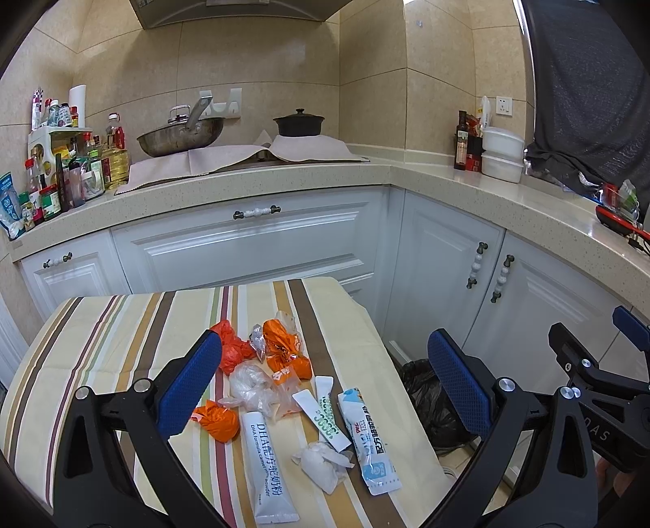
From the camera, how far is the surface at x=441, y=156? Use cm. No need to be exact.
approximately 86cm
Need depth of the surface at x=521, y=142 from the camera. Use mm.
approximately 630mm
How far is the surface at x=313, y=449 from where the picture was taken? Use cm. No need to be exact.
approximately 20cm
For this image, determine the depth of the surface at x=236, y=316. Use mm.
approximately 430mm
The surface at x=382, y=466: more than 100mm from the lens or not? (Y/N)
Y
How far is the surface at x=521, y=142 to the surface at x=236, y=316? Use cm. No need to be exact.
approximately 105cm
